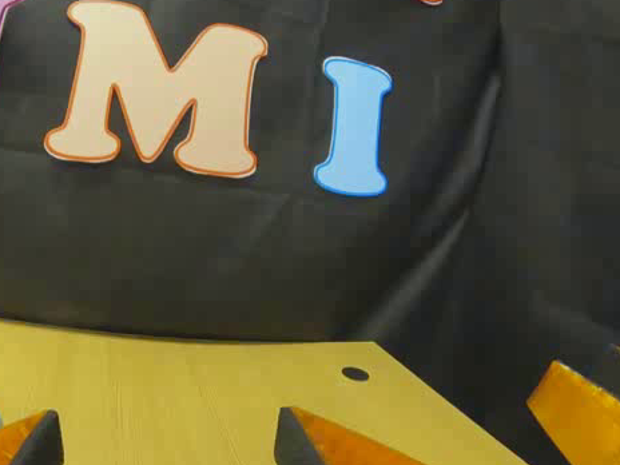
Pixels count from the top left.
<question>Work out how far the spot at x=414, y=223 is from the camera's viewpoint. Measure in centimetres. Digits only.</question>
<answer>75.7</answer>
<question>Which has the larger depth value, the spot at x=39, y=24 or the spot at x=88, y=293?</question>
<answer>spot at x=88, y=293</answer>
<question>Is the spot at x=350, y=136 nearer the camera than the spot at x=488, y=142 is?</question>
<answer>yep</answer>
<question>Give me the depth of the spot at x=295, y=198. Measure in centimetres. Digits only.</question>
<answer>64.5</answer>
